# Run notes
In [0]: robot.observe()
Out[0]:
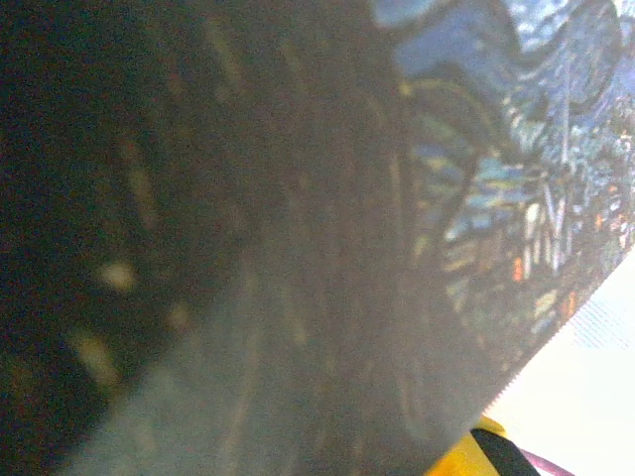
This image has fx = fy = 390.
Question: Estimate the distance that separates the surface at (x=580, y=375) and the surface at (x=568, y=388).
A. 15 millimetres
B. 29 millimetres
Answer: B

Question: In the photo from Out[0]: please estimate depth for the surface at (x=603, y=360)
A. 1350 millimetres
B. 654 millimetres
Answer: B

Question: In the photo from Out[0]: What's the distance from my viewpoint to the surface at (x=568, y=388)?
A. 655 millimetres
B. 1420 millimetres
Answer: A

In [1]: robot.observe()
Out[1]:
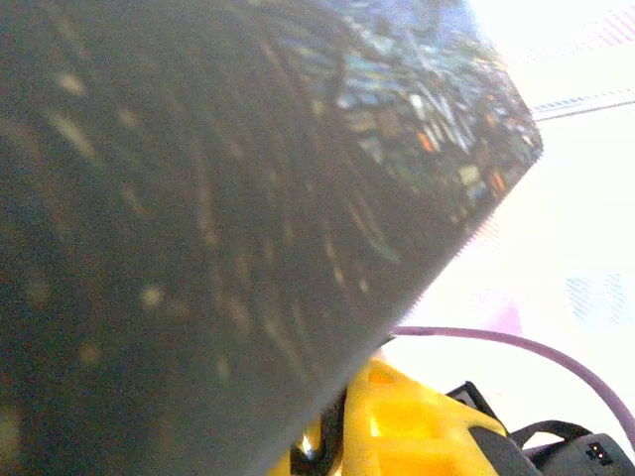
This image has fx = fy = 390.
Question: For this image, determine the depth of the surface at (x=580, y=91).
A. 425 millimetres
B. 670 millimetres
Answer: B

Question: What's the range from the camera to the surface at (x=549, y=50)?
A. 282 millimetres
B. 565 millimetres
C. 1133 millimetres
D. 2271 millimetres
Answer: B

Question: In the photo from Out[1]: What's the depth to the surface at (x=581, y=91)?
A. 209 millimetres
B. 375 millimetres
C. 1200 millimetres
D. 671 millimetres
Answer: D

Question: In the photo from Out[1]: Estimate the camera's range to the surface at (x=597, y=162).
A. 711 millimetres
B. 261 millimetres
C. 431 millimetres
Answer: A

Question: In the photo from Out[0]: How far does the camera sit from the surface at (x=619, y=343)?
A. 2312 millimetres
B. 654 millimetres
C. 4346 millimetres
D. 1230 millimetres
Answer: B

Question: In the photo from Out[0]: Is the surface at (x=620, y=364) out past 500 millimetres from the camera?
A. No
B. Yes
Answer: B

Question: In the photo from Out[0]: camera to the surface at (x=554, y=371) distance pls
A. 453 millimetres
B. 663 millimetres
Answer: B

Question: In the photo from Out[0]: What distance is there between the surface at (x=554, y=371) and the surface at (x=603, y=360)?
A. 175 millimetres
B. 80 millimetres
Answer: B

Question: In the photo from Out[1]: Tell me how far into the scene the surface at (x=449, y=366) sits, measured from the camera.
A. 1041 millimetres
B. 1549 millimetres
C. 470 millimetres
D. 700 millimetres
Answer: D

